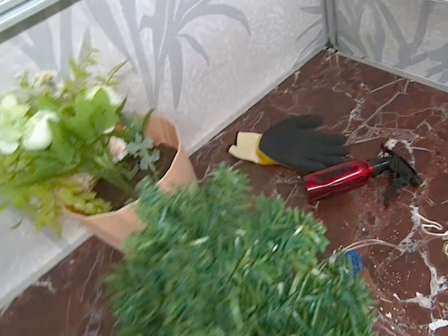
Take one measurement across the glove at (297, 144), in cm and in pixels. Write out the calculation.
True size ≈ 20.3 cm
Opposite edges: (242, 159), (340, 134)
Size in pixels = √((340 − 242)² + (159 − 134)²) = 101 px
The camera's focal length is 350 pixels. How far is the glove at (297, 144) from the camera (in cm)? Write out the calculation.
Depth = focal length × true size / size in pixels = 350 × 20.3 / 101 = 70.3 cm
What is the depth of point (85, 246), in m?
0.687
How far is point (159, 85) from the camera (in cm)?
71.6
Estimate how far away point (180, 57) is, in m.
0.722
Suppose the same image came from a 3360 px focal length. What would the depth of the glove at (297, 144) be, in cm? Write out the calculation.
Depth = focal length × true size / size in pixels = 3360 × 20.3 / 101 = 675.3 cm
